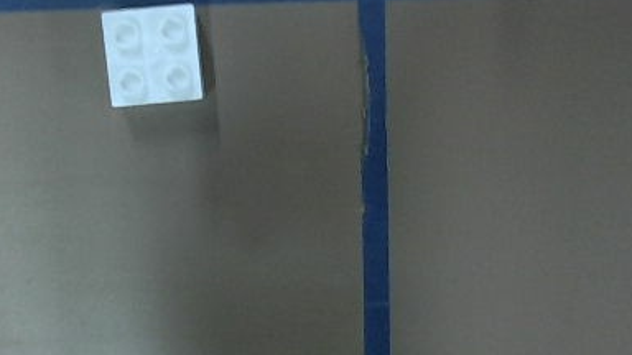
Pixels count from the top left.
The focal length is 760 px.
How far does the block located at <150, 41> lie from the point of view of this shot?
Somewhere near 26.0 cm.
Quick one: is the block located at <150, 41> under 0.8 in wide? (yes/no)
No.
